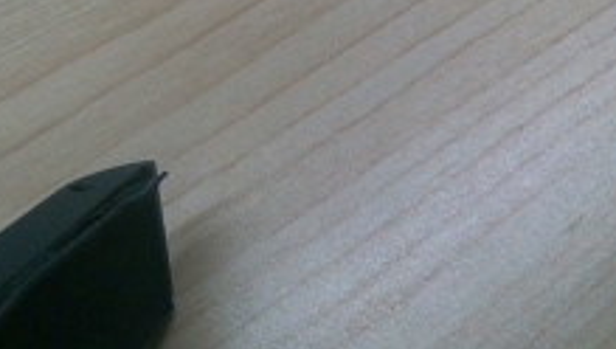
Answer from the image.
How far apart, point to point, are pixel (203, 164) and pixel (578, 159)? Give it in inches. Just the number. 2.6
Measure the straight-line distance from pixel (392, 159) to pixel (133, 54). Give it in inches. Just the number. 2.1
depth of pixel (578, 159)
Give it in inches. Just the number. 4.0
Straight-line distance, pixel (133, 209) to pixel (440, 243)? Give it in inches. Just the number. 1.9
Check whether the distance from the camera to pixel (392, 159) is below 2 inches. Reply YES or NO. NO.
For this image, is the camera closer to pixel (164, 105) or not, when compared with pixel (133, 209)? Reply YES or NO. NO.
